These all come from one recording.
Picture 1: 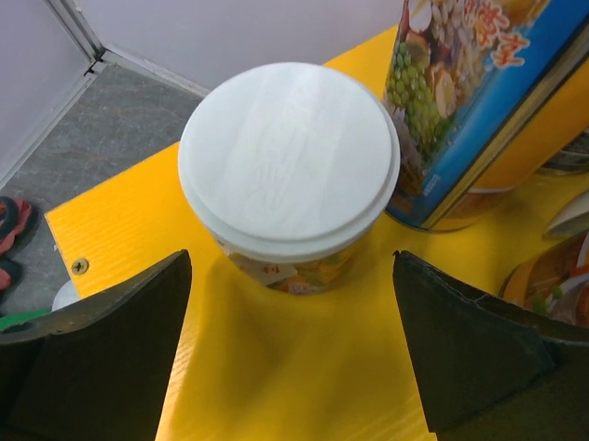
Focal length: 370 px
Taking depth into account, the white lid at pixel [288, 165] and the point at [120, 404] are 8 cm apart.
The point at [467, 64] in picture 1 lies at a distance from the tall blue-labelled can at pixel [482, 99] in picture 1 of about 1 cm.
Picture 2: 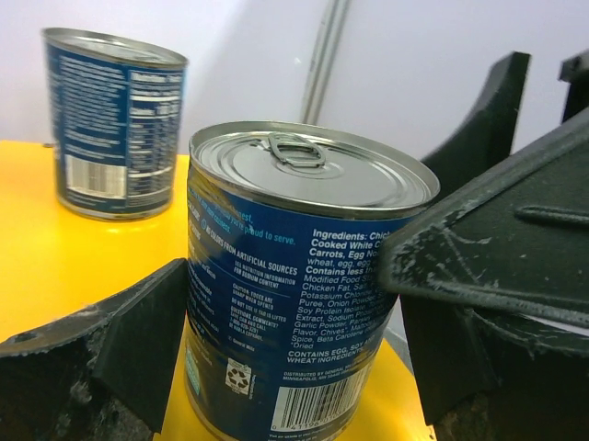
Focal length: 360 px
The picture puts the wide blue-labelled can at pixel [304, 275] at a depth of 9 cm.
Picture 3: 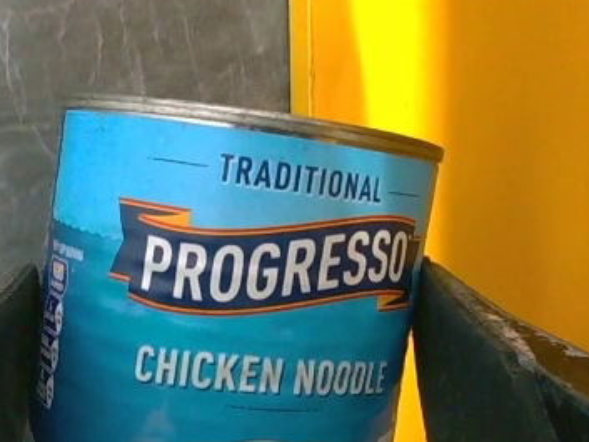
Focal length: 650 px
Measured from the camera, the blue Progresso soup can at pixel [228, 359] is 10 cm away.
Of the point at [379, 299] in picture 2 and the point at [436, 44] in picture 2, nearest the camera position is the point at [379, 299] in picture 2.
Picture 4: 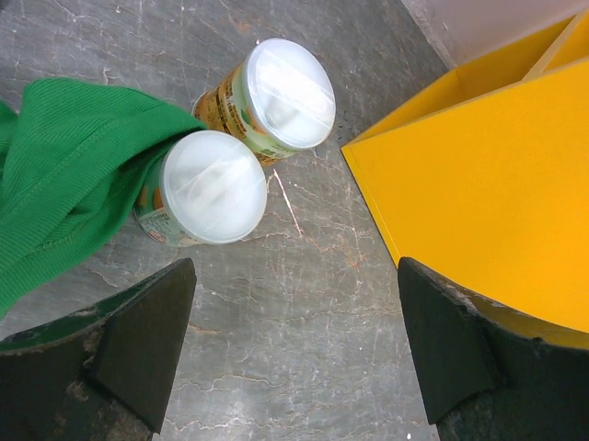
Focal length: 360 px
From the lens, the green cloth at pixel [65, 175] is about 18 cm away.
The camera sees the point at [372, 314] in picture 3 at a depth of 11 cm.
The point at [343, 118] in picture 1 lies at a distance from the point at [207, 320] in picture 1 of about 10 cm.
